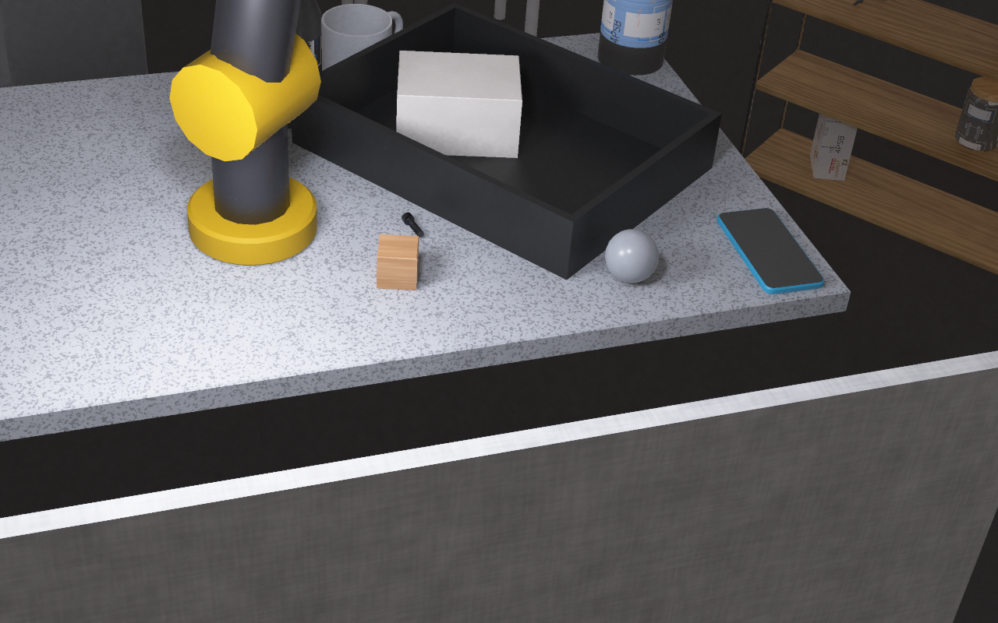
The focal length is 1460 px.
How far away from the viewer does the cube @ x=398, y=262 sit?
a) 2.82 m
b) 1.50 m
b)
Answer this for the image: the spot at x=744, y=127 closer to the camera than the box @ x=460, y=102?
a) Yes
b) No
b)
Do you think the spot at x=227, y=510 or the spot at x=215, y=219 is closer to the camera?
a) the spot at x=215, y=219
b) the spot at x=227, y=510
b)
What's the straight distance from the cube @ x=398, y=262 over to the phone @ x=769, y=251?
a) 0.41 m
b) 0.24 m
a)
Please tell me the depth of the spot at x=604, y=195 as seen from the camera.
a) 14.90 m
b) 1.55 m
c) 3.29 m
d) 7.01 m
b)
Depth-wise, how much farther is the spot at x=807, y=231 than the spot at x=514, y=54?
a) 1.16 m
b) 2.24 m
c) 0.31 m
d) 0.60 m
a)
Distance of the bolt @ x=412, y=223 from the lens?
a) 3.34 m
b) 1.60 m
b)
